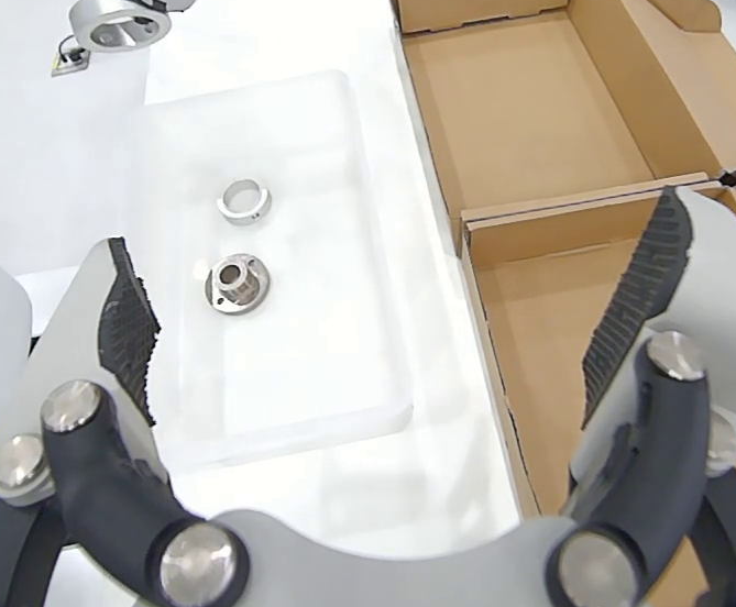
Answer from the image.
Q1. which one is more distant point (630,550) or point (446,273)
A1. point (446,273)

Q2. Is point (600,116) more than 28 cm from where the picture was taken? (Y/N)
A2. Y

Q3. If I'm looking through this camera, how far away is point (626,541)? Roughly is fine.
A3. ~6 cm

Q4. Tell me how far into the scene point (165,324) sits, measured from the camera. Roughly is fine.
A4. ~48 cm

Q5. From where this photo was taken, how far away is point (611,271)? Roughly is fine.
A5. ~44 cm

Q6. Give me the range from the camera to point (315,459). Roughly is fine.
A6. ~42 cm

